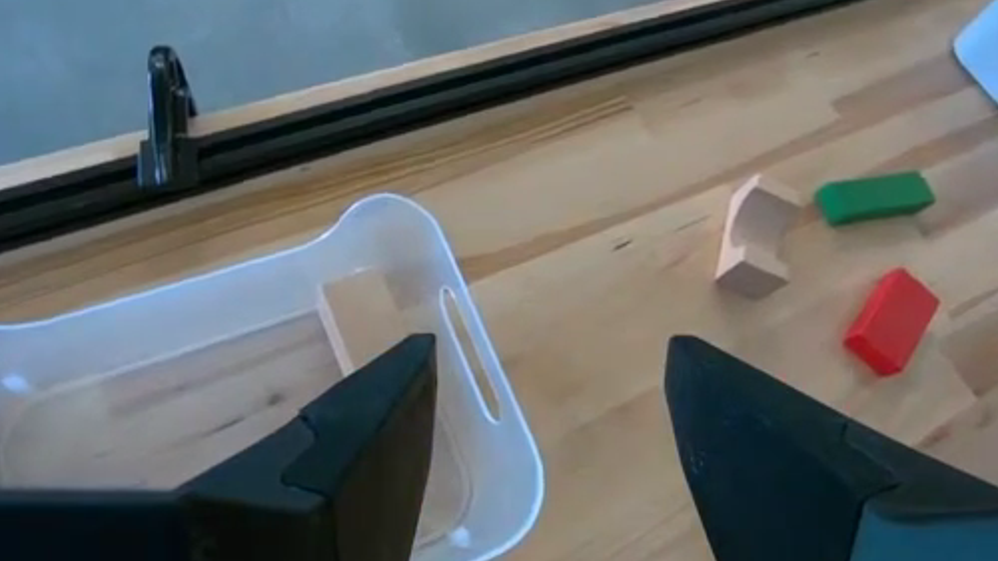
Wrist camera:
Is the green bar block at <869, 198> closest to the right or left edge of the photo?
1. right
2. left
1

With sorted(objs, key=lambda o: -o.x), would the small plain tan wooden block at <763, 200> appear after or before a detection at the image's centre column?
1. after
2. before
2

Is the green bar block at <869, 198>'s pixel x-coordinate less than half the image width?
1. no
2. yes
1

